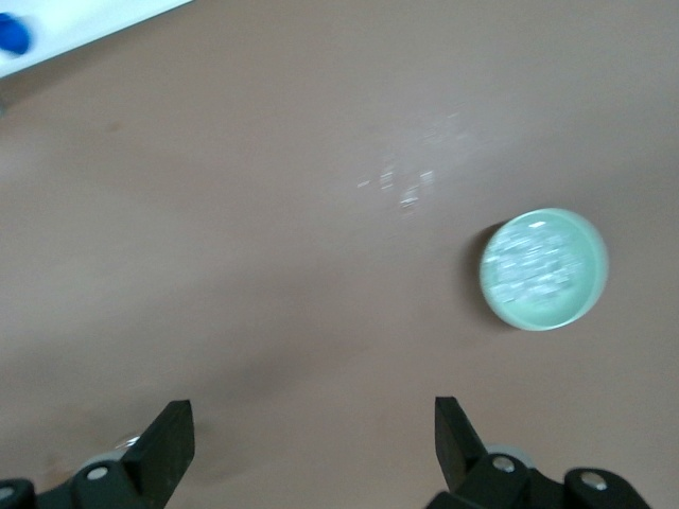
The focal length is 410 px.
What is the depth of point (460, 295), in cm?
50.8
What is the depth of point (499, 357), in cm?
51.6
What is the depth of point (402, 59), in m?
0.48
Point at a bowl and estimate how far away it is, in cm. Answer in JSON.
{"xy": [543, 270], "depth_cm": 48.5}
